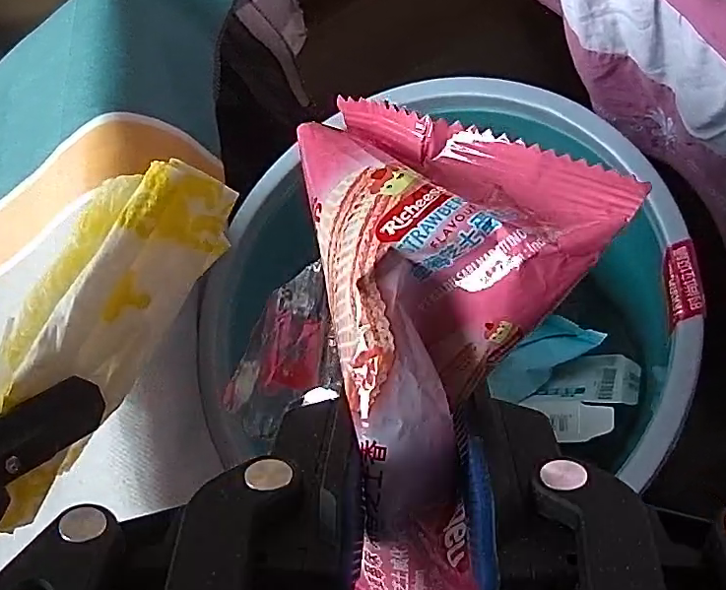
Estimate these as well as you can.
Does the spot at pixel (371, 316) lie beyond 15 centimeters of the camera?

no

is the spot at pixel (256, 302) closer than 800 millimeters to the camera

yes

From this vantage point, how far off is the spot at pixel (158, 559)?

7.5 centimeters

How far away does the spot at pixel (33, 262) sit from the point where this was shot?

29.9 centimeters

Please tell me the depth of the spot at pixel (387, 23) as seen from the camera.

94.3 centimeters

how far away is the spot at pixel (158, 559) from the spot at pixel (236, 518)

1.4 centimeters

